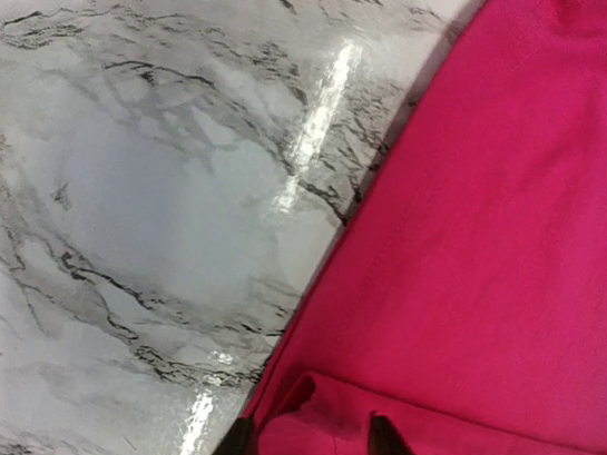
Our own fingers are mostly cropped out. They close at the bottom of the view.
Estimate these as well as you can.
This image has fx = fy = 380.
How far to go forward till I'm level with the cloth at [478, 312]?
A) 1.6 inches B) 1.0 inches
A
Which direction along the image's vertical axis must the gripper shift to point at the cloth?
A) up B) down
A
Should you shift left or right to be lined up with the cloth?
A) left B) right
B
